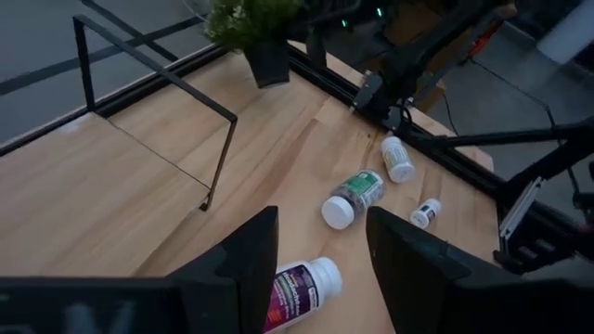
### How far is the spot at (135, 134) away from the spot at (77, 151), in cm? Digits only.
10.4

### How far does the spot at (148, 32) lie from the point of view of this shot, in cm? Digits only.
197.9

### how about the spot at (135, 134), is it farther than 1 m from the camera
no

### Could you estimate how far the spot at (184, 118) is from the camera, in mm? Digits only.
513

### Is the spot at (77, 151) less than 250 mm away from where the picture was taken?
no

